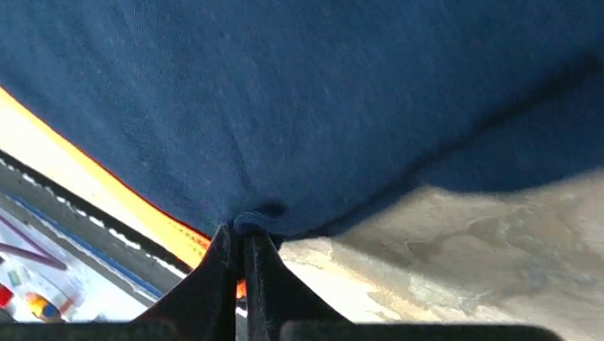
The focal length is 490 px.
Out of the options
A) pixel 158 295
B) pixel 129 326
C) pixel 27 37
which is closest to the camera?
pixel 129 326

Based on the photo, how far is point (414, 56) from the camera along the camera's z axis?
0.274ft

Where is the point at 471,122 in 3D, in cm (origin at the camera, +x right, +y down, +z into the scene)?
(2.8, -0.8, 8.6)

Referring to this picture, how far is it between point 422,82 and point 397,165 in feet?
0.071

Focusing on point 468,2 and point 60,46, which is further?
point 60,46

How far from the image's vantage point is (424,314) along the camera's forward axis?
144mm

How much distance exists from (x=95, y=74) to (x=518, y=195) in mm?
119

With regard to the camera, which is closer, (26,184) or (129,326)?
(129,326)

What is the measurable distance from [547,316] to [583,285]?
0.017 m

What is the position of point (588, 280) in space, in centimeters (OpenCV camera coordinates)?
(5.4, 2.1, 9.7)

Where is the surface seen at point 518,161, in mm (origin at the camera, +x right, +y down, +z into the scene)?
(36, -1, 86)

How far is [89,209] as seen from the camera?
28.6cm

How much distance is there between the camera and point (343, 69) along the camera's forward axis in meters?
0.093

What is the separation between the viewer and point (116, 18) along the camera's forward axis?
119mm

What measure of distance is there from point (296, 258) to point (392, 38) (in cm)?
9.8

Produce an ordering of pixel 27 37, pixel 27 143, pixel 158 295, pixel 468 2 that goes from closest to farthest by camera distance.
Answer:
pixel 468 2 < pixel 27 37 < pixel 27 143 < pixel 158 295

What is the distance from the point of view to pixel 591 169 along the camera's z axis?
0.080m

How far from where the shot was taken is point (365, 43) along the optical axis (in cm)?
8.7

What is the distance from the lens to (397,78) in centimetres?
8.8

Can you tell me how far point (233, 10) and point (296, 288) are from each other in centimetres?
5.6

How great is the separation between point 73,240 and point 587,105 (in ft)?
1.168

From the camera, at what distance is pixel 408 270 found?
131mm

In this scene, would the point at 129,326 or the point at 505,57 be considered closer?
the point at 129,326
